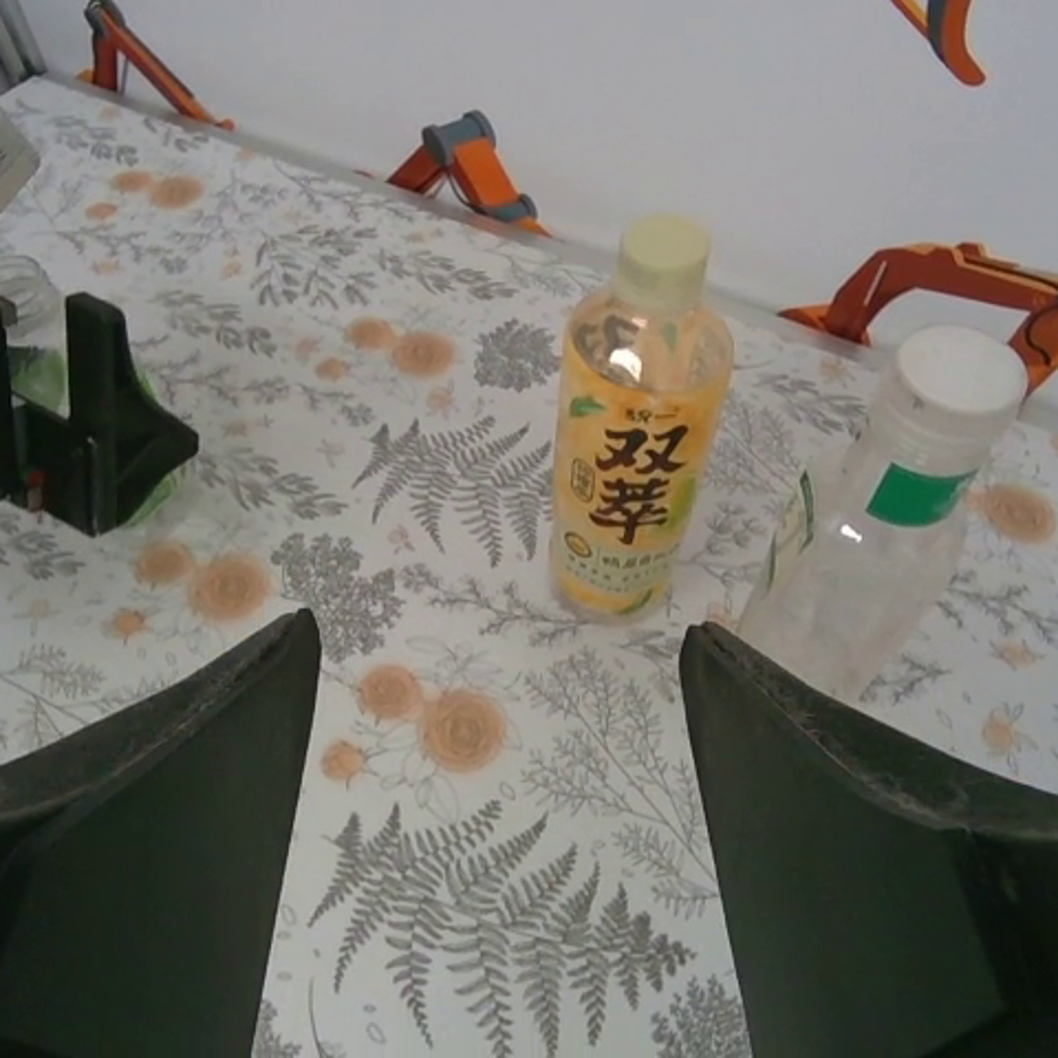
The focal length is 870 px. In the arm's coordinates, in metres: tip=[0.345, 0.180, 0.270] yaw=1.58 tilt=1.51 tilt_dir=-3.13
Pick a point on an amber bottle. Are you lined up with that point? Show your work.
Amber bottle: at (638, 430)
Where the gripper would land if it went straight down: (511, 944)
Offset right in the picture: about 0.046 m
Offset up in the picture: about 0.143 m
Picture right, in the arm's axes = (cos(yaw), sin(yaw)) = (cos(1.58), sin(1.58)) = (-0.009, 1.000)
Picture up, in the arm's axes = (-sin(yaw), cos(yaw)) = (-1.000, -0.009)
Move = offset right * picture right + offset up * picture up = 0.046 * (-0.009, 1.000) + 0.143 * (-1.000, -0.009) = (-0.143, 0.045) m
New position = tip + move = (0.345, 0.180) + (-0.143, 0.045) = (0.202, 0.225) m
Distance to move = sqrt((-0.143)^2 + 0.045^2) = 0.150 m
Lined up (within 0.02 m)? 0.150 >= 0.02, so no
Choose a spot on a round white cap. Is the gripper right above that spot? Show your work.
Round white cap: at (962, 371)
Where the gripper would land if it went straight down: (511, 944)
Offset right in the picture: about 0.137 m
Offset up in the picture: about 0.120 m
Picture right, in the arm's axes = (cos(yaw), sin(yaw)) = (cos(1.58), sin(1.58)) = (-0.009, 1.000)
Picture up, in the arm's axes = (-sin(yaw), cos(yaw)) = (-1.000, -0.009)
Move = offset right * picture right + offset up * picture up = 0.137 * (-0.009, 1.000) + 0.120 * (-1.000, -0.009) = (-0.121, 0.136) m
New position = tip + move = (0.345, 0.180) + (-0.121, 0.136) = (0.224, 0.316) m
Distance to move = sqrt((-0.121)^2 + 0.136^2) = 0.182 m
Lined up (within 0.02 m)? 0.182 >= 0.02, so no
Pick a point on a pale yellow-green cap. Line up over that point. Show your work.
Pale yellow-green cap: at (664, 252)
Where the gripper would land if it went straight down: (511, 944)
Offset right in the picture: about 0.051 m
Offset up in the picture: about 0.164 m
Picture right, in the arm's axes = (cos(yaw), sin(yaw)) = (cos(1.58), sin(1.58)) = (-0.009, 1.000)
Picture up, in the arm's axes = (-sin(yaw), cos(yaw)) = (-1.000, -0.009)
Move = offset right * picture right + offset up * picture up = 0.051 * (-0.009, 1.000) + 0.164 * (-1.000, -0.009) = (-0.164, 0.050) m
New position = tip + move = (0.345, 0.180) + (-0.164, 0.050) = (0.181, 0.230) m
Distance to move = sqrt((-0.164)^2 + 0.050^2) = 0.171 m
Lined up to begin with (within 0.02 m)? 0.171 >= 0.02, so no
